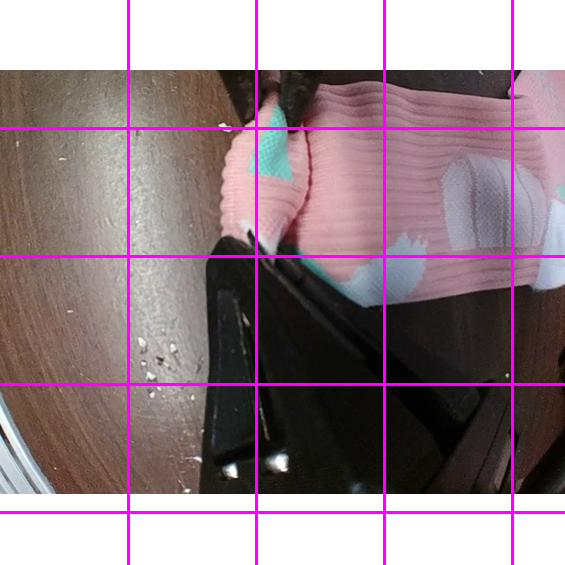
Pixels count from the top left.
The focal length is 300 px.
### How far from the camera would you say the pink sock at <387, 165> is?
9.4 centimetres.

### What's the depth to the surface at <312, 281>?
7.8 centimetres.

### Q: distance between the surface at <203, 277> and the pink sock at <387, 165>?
7.7 centimetres.

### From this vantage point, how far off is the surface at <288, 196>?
8.5 centimetres.

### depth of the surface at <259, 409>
7.4 centimetres.

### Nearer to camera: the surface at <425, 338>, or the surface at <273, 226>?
The surface at <273, 226>.

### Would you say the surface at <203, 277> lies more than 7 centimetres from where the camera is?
Yes.

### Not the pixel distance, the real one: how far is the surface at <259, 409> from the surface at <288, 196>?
6.0 centimetres.

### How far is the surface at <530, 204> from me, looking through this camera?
9.8 centimetres.

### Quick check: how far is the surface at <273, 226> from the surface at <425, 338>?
8.3 centimetres.

